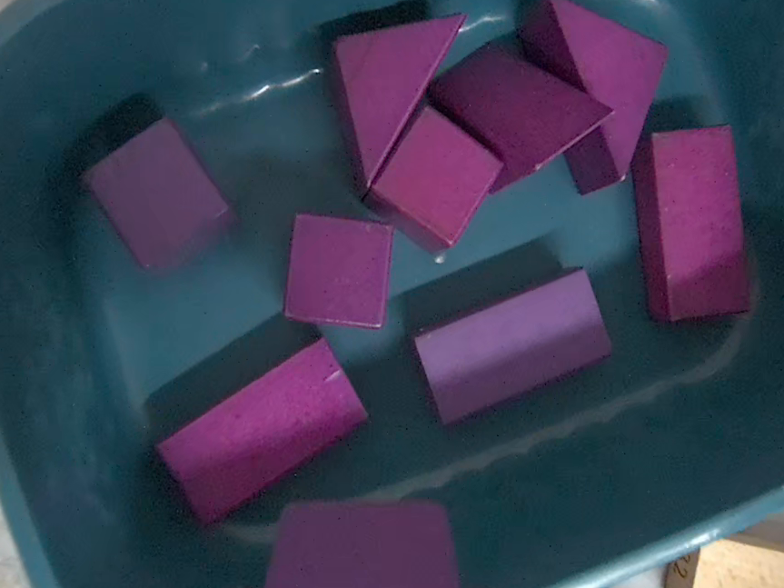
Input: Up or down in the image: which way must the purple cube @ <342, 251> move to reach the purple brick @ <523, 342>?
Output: down
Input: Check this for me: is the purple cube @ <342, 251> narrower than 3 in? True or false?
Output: True
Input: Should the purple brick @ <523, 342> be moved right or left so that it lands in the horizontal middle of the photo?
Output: left
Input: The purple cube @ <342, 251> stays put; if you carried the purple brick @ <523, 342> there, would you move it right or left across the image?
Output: left
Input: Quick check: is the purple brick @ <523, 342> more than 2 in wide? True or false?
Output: False
